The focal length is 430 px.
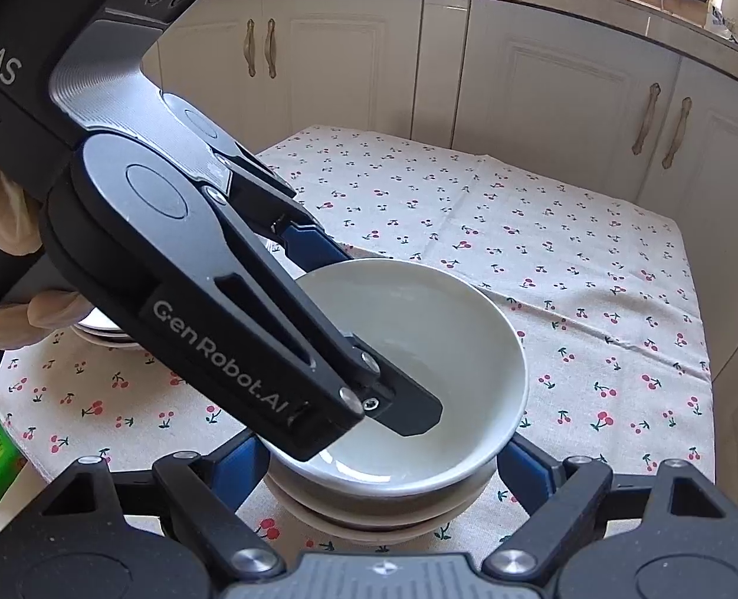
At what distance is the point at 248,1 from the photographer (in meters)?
0.792

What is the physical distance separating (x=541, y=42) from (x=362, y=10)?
0.343 m

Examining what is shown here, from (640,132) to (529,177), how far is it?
31.8cm

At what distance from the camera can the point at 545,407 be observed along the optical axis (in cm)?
26.1

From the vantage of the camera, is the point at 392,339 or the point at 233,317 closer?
the point at 233,317

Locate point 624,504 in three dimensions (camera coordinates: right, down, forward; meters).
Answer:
(0.057, 0.045, 0.078)

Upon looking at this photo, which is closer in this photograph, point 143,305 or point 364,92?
point 143,305

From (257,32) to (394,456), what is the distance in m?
0.981

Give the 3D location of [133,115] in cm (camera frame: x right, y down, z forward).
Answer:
(-6.4, -5.1, 10.1)

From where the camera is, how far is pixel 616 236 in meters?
0.436

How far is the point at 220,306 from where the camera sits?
7.5 cm

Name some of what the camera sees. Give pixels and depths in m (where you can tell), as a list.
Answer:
- stacked bowls (376, 512): 0.126 m
- white bowl (428, 375)

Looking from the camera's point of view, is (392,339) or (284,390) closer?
(284,390)

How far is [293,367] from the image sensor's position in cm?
8.2

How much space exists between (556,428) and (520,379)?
135 mm

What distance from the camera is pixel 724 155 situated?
55.7 cm

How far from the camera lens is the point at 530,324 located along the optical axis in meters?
0.321

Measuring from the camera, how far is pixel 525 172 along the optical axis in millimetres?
543
